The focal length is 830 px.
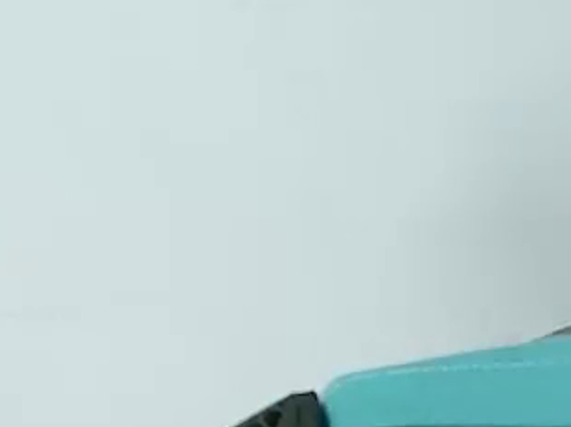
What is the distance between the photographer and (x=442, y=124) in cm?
48.6

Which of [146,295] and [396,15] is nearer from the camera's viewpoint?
[396,15]

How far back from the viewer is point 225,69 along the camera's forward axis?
1.486 ft

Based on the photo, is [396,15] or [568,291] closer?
[396,15]

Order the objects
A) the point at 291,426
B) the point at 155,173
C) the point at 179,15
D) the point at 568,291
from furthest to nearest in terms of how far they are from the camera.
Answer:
the point at 568,291
the point at 155,173
the point at 179,15
the point at 291,426

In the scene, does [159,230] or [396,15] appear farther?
[159,230]

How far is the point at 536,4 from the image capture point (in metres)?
0.454

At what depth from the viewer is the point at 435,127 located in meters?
0.487

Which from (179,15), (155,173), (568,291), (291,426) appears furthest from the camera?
(568,291)

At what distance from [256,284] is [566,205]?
0.676 ft

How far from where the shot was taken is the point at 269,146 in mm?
480

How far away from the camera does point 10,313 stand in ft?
1.687

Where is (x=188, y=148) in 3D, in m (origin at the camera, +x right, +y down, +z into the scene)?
(-0.053, -0.036, 0.474)

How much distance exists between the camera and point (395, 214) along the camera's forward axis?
1.687 ft

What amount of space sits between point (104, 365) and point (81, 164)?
0.471 feet

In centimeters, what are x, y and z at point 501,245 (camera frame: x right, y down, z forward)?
(14.2, 2.1, 53.5)

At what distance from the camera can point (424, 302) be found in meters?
0.550

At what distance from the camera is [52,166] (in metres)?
0.470

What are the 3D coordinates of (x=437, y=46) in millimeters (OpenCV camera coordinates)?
(84, -92, 460)

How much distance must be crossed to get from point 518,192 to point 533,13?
0.113 m

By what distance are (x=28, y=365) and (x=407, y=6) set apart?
12.50 inches

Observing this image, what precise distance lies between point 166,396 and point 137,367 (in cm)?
3.2
